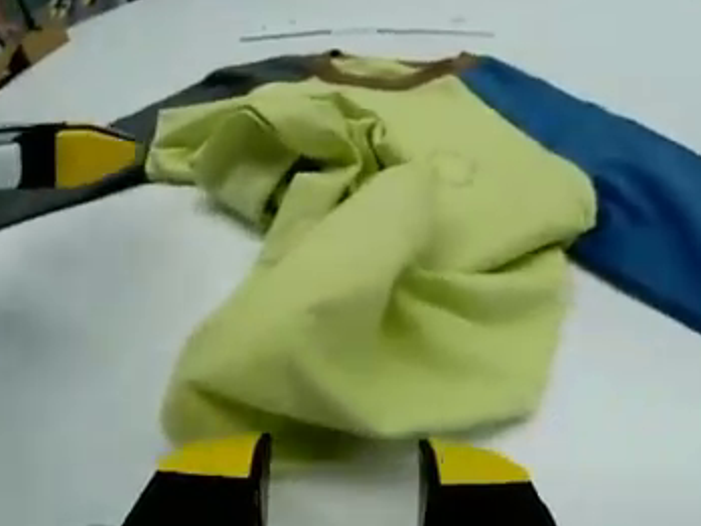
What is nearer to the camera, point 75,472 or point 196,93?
point 75,472

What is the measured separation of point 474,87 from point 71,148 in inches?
9.66

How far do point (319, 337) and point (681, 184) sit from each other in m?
0.202

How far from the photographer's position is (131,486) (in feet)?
0.450

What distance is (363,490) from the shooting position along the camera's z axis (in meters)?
0.127

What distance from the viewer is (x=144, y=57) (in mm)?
490

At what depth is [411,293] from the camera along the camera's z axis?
153mm

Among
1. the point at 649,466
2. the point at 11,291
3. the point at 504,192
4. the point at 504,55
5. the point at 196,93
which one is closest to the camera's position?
the point at 649,466

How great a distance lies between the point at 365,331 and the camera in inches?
5.23

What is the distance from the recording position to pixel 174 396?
12.1cm

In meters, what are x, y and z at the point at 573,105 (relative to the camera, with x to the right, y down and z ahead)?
(0.143, -0.098, 0.234)

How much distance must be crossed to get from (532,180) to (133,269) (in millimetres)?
213

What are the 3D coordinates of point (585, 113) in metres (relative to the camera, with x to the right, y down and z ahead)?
(0.147, -0.090, 0.226)

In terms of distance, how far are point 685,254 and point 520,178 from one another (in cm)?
9.1

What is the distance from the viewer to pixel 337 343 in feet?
0.414

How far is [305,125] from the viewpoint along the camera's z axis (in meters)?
0.188

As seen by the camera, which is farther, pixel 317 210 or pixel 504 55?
pixel 504 55

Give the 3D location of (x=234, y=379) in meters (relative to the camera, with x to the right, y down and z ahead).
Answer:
(-0.033, 0.034, 0.116)

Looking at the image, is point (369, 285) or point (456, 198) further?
point (456, 198)

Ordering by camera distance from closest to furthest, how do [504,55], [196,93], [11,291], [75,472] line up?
[75,472] < [11,291] < [504,55] < [196,93]

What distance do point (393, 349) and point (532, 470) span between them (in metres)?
0.064

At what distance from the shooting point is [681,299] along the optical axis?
0.461 ft
